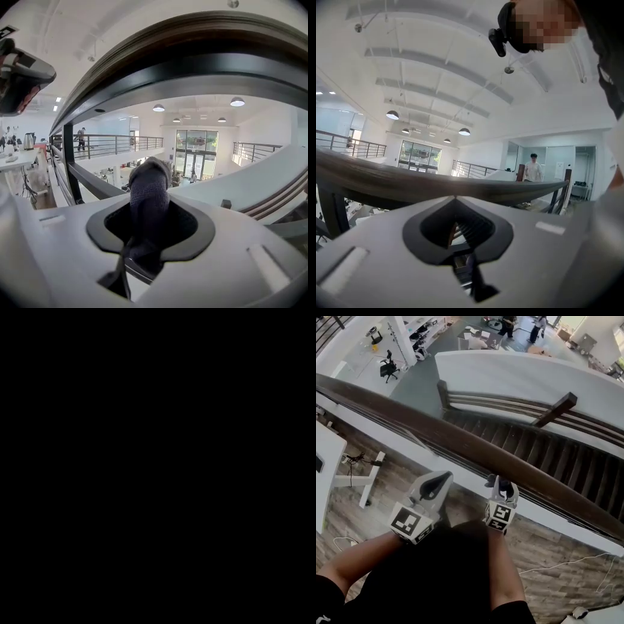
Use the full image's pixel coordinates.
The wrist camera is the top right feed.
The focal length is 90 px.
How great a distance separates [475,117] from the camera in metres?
4.629

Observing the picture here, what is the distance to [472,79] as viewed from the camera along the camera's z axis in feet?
7.595

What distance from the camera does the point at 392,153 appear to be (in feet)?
17.067

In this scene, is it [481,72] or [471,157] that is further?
[471,157]

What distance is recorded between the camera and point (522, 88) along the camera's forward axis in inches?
96.29

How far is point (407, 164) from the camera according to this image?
5.988 m

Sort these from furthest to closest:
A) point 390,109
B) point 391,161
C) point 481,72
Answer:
point 391,161, point 390,109, point 481,72

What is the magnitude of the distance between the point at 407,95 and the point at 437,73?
6.339 ft

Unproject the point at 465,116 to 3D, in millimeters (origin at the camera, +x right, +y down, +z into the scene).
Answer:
(-208, -2019, 4653)

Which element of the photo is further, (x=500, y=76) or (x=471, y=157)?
(x=471, y=157)

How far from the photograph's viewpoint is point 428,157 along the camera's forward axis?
22.174 feet

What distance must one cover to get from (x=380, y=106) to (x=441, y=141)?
4.604m

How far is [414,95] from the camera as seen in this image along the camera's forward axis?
10.112 feet

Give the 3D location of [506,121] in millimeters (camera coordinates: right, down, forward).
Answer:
(1454, -1233, 3362)

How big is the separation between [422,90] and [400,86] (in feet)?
3.049

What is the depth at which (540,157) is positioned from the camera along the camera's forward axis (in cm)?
377.2

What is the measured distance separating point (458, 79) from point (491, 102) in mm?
1622

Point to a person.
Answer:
(533, 170)
